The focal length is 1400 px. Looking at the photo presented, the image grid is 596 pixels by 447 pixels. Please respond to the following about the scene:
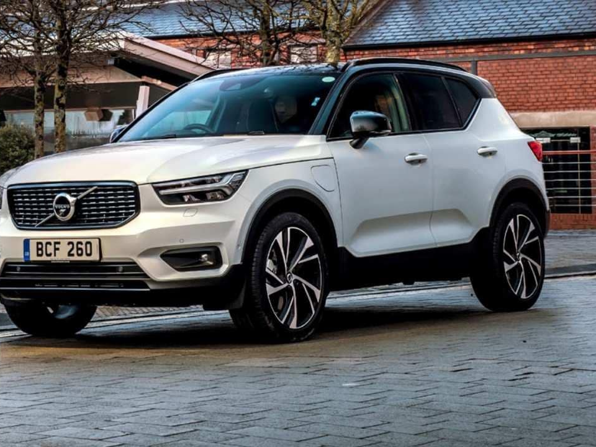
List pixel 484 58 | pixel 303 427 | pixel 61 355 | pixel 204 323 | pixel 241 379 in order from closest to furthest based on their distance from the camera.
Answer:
1. pixel 303 427
2. pixel 241 379
3. pixel 61 355
4. pixel 204 323
5. pixel 484 58

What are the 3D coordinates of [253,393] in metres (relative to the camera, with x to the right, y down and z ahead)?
(-0.20, 0.78, 6.40)

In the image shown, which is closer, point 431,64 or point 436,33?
point 431,64

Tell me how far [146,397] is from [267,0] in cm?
1598

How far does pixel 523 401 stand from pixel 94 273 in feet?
9.76

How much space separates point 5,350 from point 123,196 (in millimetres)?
1296

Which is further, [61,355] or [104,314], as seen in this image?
[104,314]

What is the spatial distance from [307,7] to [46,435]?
17803 mm

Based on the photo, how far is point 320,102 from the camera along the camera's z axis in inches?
359

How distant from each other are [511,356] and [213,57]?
2739cm

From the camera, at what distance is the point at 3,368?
24.8 ft

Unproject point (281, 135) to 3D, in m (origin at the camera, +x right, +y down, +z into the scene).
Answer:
(-0.10, -0.56, 8.87)

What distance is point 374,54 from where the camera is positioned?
120 feet

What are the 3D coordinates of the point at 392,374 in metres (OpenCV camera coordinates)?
(0.47, 0.75, 6.99)

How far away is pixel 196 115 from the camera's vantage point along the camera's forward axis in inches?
371

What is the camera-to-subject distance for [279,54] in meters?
23.0

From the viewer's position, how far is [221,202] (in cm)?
806

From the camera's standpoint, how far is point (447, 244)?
9726mm

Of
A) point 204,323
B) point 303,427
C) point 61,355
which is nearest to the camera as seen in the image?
point 303,427

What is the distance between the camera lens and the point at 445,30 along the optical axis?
117ft

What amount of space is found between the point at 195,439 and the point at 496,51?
30.7 meters

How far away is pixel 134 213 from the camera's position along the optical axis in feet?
26.3

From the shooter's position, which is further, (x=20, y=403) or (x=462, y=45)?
(x=462, y=45)
